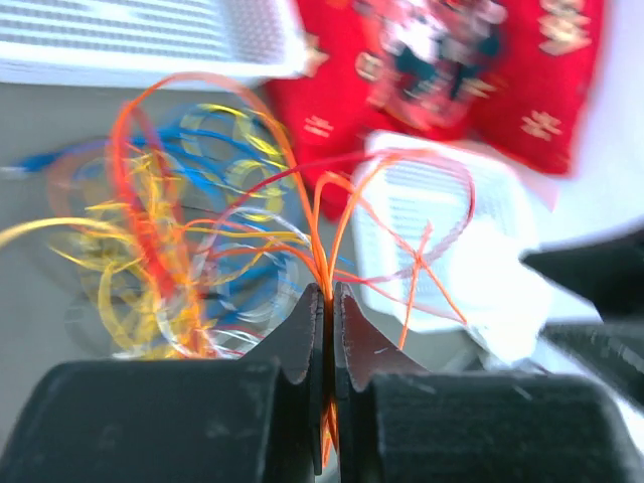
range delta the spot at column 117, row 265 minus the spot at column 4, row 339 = 6 cm.
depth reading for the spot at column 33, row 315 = 35 cm.
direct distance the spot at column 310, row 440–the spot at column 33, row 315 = 39 cm.
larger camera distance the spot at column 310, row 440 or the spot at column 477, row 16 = The spot at column 477, row 16.
